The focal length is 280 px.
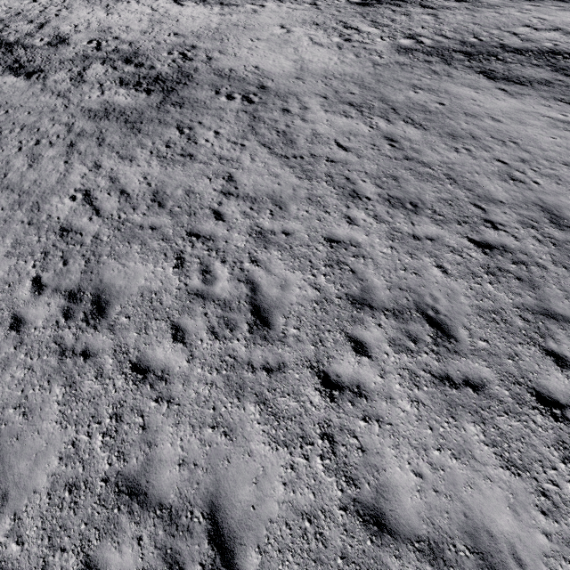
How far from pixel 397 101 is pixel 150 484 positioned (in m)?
16.6

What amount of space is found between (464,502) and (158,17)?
120ft

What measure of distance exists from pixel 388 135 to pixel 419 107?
3.08 m

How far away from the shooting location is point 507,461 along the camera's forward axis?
194 inches

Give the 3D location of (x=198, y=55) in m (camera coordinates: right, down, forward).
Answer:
(-5.60, -14.80, 18.39)

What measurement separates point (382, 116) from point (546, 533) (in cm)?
1393

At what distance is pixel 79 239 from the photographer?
865cm

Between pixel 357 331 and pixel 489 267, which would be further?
pixel 489 267

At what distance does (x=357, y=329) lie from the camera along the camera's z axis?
6516 millimetres

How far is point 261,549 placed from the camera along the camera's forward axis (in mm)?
4387

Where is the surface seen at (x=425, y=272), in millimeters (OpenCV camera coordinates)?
(3649, -336, 7414)

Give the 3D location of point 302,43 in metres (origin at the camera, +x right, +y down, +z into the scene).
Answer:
(1.16, -16.20, 19.09)

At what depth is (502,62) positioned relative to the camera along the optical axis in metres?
15.7

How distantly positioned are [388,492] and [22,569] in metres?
5.82

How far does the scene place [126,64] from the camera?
1789cm

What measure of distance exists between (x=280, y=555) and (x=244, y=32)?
28.5 m

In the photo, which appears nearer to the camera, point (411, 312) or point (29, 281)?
point (411, 312)

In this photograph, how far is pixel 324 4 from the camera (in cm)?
2530

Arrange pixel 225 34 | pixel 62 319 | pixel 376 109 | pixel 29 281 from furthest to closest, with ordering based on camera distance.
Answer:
1. pixel 225 34
2. pixel 376 109
3. pixel 29 281
4. pixel 62 319

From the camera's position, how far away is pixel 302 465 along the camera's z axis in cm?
502

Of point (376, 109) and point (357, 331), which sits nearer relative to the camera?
point (357, 331)

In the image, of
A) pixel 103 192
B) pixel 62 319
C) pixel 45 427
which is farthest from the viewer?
pixel 103 192

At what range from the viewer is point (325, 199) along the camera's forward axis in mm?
9305
